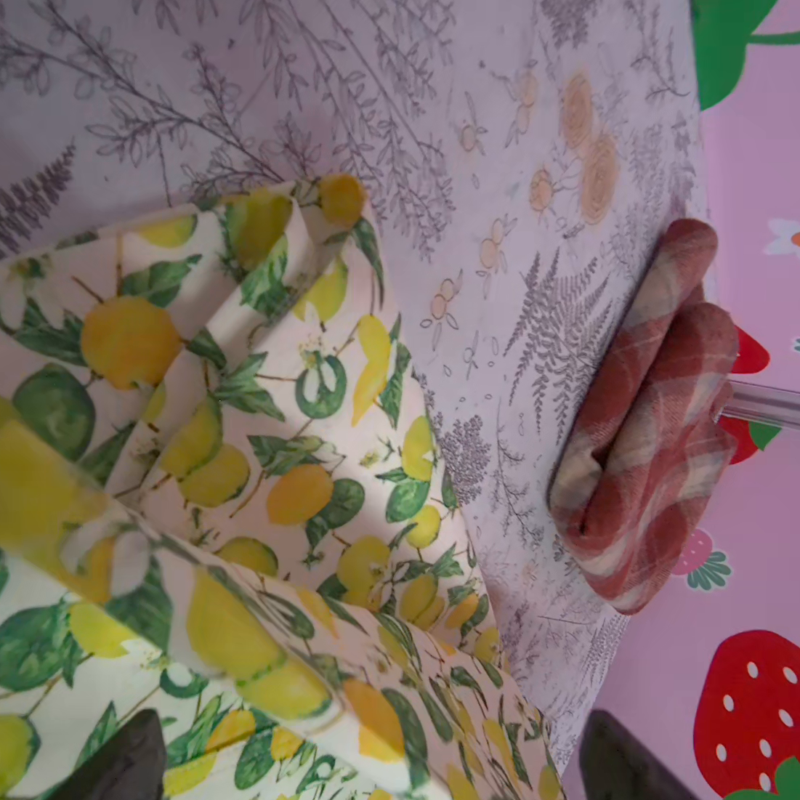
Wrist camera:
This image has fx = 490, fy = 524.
How do I reposition the tool tip sideways and up or down so it's aimed at the lemon skirt @ (x=226, y=466), in cm? Count right and up as positive.
[-4.0, +2.4]
How far does the lemon skirt @ (x=226, y=466) lie from the point of view of this shot, in cm?
13.7
